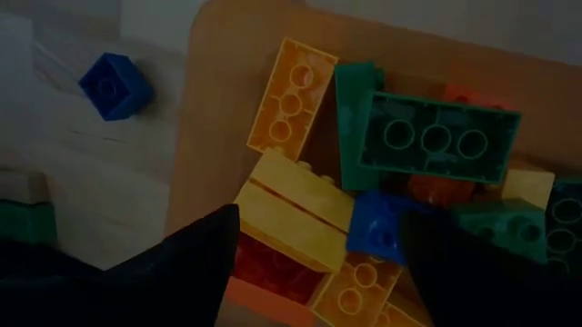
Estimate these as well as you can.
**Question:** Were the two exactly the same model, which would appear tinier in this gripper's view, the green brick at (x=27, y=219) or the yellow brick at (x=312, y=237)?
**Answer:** the green brick

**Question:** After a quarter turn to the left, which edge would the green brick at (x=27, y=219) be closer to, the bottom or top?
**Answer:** bottom

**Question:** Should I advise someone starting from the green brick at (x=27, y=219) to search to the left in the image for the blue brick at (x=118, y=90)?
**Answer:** no

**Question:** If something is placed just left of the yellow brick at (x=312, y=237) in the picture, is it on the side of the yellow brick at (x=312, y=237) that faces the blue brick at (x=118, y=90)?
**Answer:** yes

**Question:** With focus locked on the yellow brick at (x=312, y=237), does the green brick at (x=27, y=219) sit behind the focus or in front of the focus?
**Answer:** behind the focus

